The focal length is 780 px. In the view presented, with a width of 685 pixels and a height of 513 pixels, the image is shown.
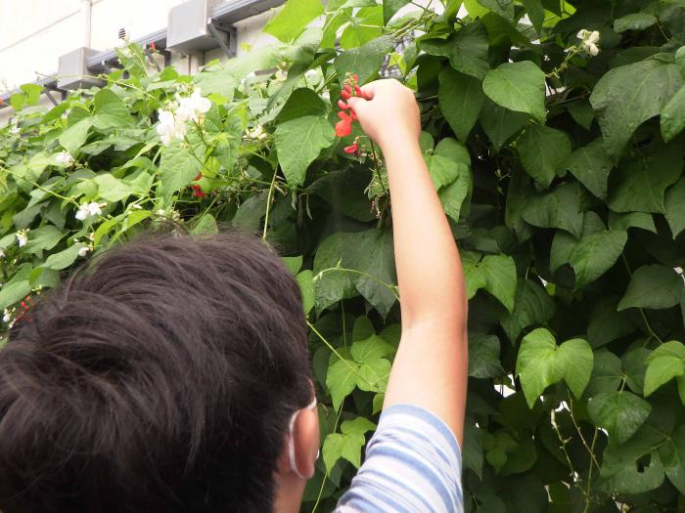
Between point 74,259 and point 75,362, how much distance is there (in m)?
1.14

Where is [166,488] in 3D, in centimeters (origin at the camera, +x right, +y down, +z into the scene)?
(-12, 16, 54)

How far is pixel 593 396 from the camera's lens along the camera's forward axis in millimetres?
1055

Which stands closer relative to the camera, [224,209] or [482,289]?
[482,289]

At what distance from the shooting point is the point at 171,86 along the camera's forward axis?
1.85 metres

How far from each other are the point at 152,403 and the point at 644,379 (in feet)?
2.43

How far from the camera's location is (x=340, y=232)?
1.22 m

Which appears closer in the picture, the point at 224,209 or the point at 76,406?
the point at 76,406

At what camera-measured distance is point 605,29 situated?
3.63 feet

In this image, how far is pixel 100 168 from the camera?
1952 millimetres

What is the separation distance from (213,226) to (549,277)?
0.55m

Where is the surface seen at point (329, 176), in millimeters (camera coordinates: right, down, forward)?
(-21, -129, 1251)

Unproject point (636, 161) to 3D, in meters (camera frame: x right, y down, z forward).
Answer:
(0.40, -0.13, 1.07)

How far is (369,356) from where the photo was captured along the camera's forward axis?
1154mm

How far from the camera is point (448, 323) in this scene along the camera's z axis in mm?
820

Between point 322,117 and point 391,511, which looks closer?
point 391,511

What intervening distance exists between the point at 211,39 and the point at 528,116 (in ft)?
6.45

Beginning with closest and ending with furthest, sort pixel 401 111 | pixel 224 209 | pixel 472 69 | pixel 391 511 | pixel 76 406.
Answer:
pixel 76 406 < pixel 391 511 < pixel 401 111 < pixel 472 69 < pixel 224 209

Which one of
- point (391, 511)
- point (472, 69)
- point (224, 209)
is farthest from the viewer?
point (224, 209)

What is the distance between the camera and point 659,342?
1.08m

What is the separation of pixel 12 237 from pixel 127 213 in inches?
26.4

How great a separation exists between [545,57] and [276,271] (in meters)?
0.70

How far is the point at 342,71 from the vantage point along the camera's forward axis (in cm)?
114
